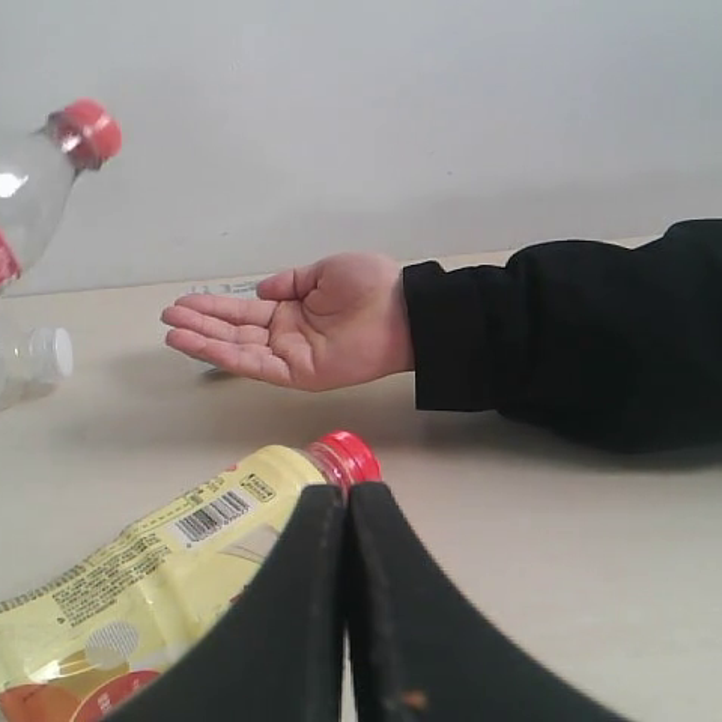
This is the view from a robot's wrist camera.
The black sleeve at [674, 342] lies roughly 0.286 m from the fingertips.
Relative to the gripper, the bottle at [122, 624] is on the left.
Measured along the approach axis, the fingertips are short of the bottle at [122, 624] by 0.079 m.
